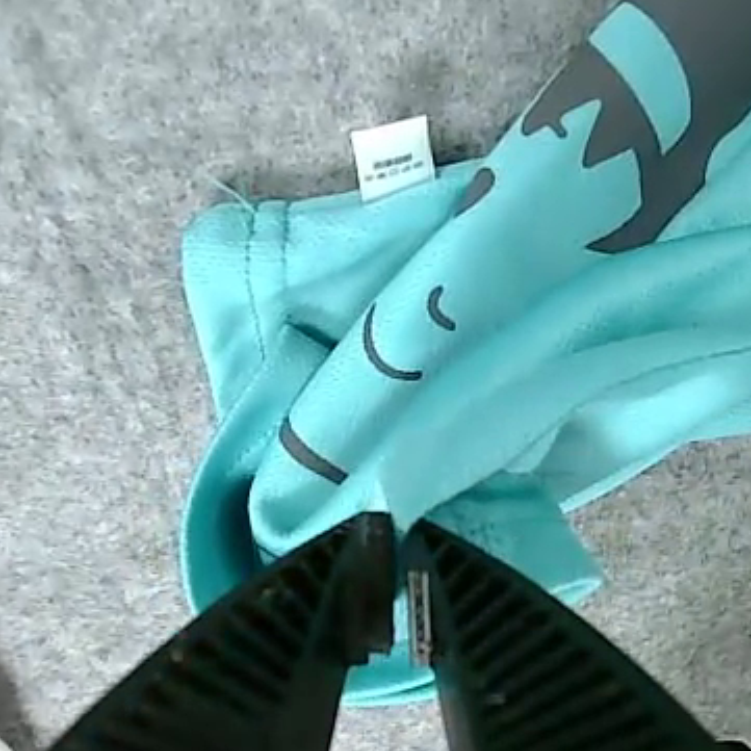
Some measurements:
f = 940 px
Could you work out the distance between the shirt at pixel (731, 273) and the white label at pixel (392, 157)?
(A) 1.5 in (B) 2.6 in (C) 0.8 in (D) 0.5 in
(B)
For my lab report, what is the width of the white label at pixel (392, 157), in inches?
0.6 in.
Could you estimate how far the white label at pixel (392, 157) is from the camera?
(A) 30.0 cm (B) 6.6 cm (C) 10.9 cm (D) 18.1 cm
(D)
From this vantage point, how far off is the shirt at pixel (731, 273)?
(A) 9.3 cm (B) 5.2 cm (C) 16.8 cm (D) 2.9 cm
(C)
